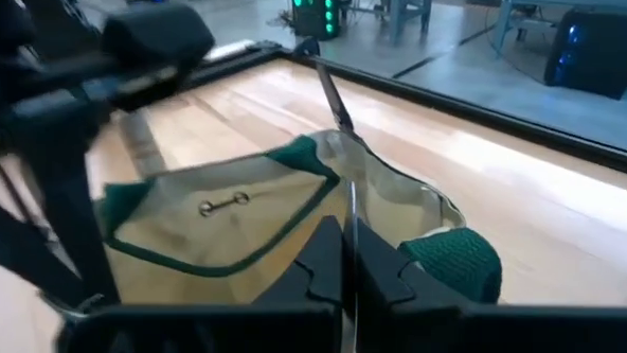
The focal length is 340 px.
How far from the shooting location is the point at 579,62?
2.302 metres

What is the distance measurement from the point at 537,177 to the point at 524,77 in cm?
264.5

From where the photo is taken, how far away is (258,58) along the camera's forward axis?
2.336 ft

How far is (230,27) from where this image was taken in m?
4.039

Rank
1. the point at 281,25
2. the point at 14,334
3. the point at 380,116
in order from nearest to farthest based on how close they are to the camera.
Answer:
the point at 14,334, the point at 380,116, the point at 281,25

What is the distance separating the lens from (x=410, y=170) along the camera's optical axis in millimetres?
400

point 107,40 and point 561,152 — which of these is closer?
point 107,40

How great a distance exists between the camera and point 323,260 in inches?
2.97

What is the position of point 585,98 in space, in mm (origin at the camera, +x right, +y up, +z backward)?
(1768, 510, -2240)

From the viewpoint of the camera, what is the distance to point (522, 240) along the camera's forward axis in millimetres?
309

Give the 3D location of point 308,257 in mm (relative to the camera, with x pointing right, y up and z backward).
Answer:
(-1, -18, -77)

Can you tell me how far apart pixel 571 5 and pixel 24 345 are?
10.310 ft

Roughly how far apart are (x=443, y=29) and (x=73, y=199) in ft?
13.327

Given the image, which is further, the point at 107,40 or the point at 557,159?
the point at 557,159

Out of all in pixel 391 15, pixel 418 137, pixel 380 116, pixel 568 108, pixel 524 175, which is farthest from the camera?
pixel 391 15

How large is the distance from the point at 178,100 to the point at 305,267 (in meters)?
0.600

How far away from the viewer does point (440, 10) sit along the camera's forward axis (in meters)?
4.136

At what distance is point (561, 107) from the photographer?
217.6cm

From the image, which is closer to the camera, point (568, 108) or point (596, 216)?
point (596, 216)

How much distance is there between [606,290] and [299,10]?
374.3cm

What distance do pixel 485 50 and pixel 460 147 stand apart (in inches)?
122.53

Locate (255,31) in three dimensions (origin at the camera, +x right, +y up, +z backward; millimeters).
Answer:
(-643, 1612, -3809)

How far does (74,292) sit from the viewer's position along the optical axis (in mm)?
134
